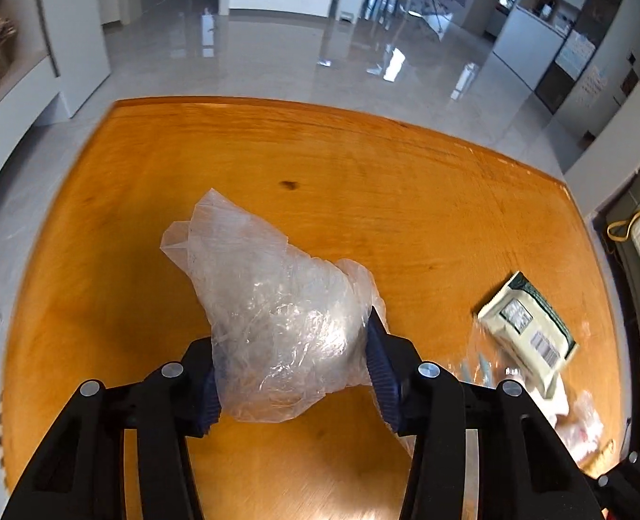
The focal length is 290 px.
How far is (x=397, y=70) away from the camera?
1323 mm

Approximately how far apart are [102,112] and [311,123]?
0.994 m

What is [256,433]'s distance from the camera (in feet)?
0.449

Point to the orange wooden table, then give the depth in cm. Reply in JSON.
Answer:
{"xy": [418, 195], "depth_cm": 24.2}

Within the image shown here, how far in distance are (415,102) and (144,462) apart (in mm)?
1465

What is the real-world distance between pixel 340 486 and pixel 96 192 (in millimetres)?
274

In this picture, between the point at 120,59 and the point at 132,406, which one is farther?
the point at 120,59

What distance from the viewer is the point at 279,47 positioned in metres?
1.140

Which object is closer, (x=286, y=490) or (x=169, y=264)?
(x=286, y=490)

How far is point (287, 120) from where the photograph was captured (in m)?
0.251

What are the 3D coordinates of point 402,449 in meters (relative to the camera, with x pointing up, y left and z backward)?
(-0.117, -0.053, -0.146)

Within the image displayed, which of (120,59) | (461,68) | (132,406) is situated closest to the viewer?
(132,406)

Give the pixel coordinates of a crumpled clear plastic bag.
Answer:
(274, 307)

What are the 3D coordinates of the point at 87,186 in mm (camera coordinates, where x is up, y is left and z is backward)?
(60, 193, -179)

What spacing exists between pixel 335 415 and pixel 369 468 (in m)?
0.042

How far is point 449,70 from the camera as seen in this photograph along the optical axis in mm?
1603

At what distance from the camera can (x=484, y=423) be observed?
6.4 cm

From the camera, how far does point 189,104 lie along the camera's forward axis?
0.240 meters

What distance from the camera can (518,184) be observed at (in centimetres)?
30.3
